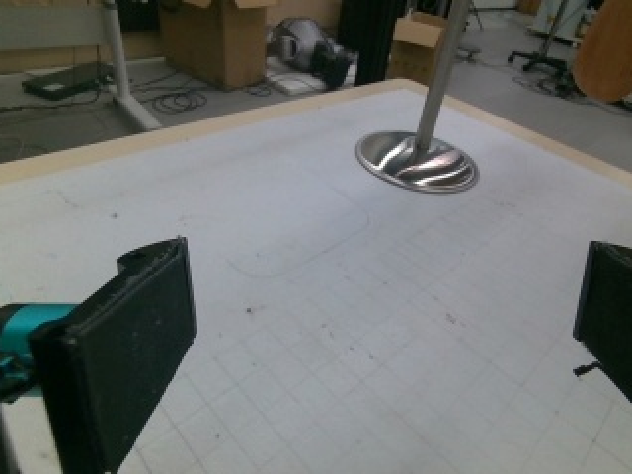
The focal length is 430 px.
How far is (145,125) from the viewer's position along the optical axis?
68.91 inches

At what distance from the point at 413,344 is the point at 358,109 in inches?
16.25

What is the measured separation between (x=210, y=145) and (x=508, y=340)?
0.36 metres

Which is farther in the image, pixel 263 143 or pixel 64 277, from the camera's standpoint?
pixel 263 143

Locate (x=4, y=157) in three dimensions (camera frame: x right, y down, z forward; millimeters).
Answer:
(-1097, -283, 1574)

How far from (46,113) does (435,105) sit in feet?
6.30

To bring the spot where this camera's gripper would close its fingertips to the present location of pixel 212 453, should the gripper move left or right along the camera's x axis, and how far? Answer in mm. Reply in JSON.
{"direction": "left", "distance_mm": 70}

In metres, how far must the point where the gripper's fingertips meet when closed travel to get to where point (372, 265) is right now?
0.24

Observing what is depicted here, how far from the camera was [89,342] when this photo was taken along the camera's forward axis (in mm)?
59

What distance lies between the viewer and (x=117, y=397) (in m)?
0.07

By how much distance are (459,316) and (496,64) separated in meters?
3.72

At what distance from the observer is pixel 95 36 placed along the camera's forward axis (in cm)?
177.6

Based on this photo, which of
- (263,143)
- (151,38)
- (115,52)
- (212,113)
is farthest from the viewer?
(151,38)

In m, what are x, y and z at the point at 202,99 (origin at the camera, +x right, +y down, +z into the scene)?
(-0.559, -0.681, 2.160)

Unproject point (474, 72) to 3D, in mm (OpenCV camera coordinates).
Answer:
(1216, -1260, 3195)

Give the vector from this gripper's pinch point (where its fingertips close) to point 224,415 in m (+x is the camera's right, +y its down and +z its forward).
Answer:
(-0.067, 0.091, 0.127)

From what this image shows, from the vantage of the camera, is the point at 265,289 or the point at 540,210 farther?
the point at 540,210

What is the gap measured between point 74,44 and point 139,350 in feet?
6.79

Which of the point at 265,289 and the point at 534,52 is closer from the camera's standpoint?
the point at 265,289

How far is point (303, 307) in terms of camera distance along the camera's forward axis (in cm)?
30.8

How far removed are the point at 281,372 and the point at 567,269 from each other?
276mm

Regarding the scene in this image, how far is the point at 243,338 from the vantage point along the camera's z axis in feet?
0.93

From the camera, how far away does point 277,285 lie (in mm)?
322

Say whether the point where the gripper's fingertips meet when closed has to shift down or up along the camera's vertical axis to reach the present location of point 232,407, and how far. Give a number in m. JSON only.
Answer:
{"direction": "down", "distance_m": 0.089}

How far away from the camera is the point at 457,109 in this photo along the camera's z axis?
66.8cm

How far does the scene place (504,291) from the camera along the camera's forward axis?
13.42 inches

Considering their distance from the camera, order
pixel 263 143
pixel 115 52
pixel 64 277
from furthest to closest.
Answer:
1. pixel 115 52
2. pixel 263 143
3. pixel 64 277
